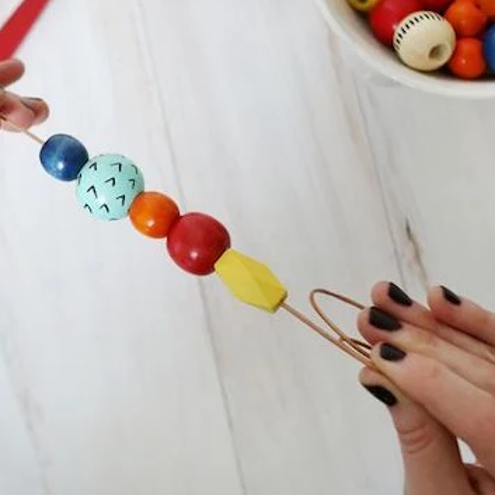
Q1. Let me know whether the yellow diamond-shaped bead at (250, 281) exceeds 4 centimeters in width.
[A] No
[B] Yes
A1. [A]

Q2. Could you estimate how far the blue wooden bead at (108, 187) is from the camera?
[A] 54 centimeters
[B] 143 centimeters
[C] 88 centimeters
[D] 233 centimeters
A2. [A]

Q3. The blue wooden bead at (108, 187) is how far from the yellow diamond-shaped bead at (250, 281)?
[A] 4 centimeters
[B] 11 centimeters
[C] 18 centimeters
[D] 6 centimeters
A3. [D]

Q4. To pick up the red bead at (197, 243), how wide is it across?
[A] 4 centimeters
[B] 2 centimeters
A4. [B]

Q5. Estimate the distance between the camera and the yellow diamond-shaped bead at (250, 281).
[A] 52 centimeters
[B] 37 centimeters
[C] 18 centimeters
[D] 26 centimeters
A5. [A]

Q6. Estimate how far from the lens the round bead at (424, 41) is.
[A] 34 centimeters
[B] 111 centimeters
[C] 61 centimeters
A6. [C]

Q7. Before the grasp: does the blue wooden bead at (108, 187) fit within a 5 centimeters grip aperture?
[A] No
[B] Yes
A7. [B]

